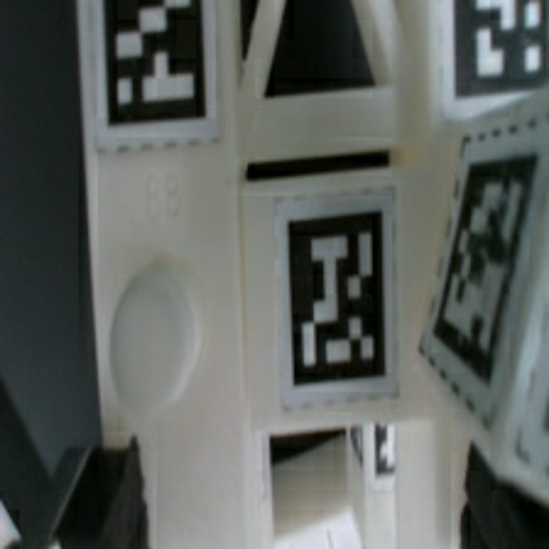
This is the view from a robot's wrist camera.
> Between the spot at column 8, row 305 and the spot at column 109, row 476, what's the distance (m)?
Around 0.158 m
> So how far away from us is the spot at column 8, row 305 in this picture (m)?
Around 0.193 m
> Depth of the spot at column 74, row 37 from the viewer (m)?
Around 0.159 m
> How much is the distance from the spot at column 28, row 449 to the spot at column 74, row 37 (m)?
Around 0.141 m
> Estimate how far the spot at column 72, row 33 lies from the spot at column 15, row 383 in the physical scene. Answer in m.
Around 0.116 m
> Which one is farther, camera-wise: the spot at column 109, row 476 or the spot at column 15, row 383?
The spot at column 15, row 383
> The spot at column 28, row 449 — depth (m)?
Around 0.221 m
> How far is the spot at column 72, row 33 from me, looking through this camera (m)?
Around 0.158 m
